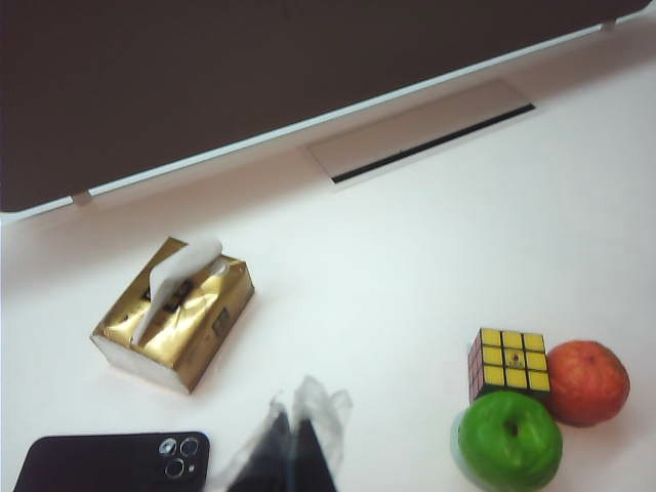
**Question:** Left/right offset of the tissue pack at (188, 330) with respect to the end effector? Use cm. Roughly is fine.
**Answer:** It's 13cm to the left.

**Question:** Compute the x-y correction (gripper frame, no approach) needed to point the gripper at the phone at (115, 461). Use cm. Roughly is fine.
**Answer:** Move the gripper 19cm to the left and 29cm down.

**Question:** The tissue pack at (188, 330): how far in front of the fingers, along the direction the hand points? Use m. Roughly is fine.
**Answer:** That'd be 0.28m.

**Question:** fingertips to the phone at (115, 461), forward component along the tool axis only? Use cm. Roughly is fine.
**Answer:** The phone at (115, 461) is 20cm ahead.

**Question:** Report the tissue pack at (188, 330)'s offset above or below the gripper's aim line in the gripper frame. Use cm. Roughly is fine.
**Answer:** Move the gripper 20cm down.

